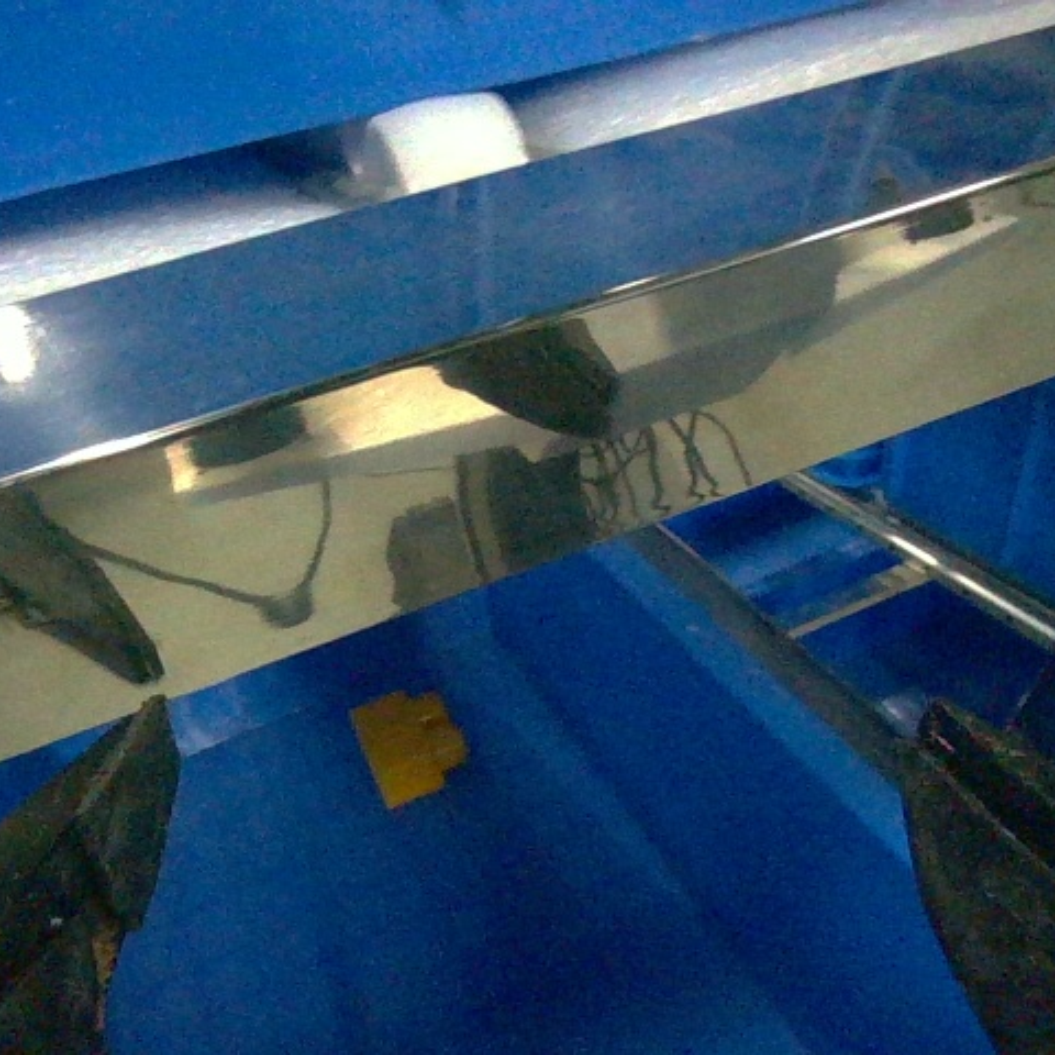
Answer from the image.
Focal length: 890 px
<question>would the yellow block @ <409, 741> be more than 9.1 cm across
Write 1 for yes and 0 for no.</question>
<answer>0</answer>
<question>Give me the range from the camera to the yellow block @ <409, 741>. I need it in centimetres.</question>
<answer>54.9 cm.</answer>
